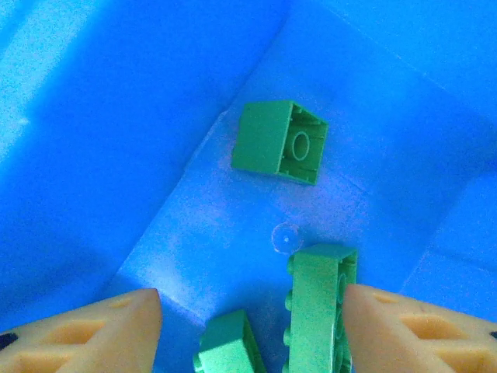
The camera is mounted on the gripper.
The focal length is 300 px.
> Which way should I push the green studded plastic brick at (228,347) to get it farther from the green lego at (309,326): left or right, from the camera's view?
left
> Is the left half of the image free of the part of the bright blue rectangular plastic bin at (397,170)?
yes
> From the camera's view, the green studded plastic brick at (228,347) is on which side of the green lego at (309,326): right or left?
left
